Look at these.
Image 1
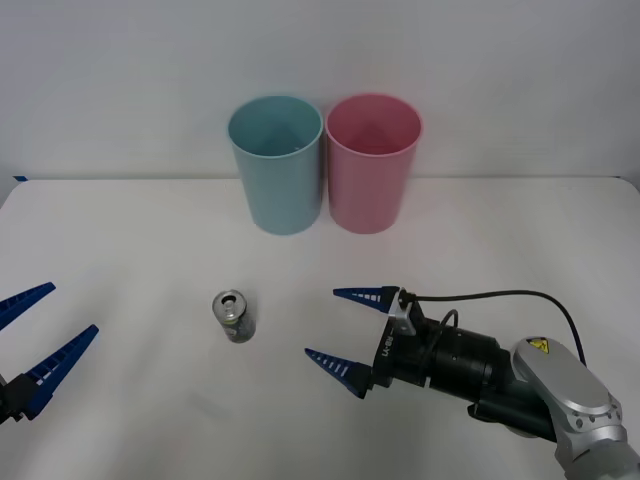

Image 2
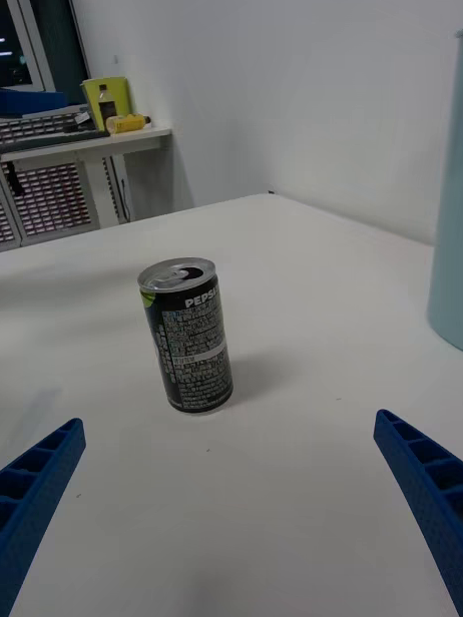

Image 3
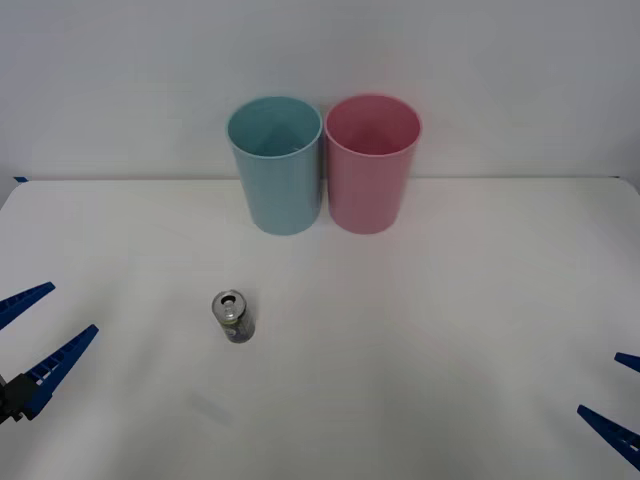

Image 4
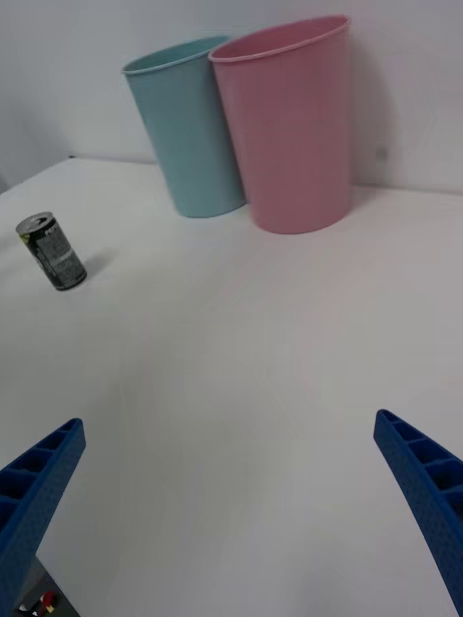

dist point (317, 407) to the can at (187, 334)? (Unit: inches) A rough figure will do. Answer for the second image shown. They're about 4 inches apart.
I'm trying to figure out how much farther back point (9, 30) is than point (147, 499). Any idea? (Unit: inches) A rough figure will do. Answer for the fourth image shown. Estimated 24 inches.
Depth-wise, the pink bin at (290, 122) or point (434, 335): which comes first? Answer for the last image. Point (434, 335).
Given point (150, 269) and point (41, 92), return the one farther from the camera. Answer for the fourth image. It's point (41, 92).
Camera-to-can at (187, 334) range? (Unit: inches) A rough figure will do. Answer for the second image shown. It's about 10 inches away.
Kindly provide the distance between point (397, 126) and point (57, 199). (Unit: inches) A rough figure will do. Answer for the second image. Around 106 inches, point to point.
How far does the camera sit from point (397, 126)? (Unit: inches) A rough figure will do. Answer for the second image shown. It's about 21 inches away.
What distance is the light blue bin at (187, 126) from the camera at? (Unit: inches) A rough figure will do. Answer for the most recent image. About 22 inches.
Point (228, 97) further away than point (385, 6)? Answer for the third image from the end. yes
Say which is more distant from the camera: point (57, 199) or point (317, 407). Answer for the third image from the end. It's point (57, 199).
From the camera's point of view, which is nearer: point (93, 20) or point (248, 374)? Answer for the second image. Point (248, 374), by the look of it.
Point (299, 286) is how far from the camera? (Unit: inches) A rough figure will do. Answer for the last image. It's 18 inches away.
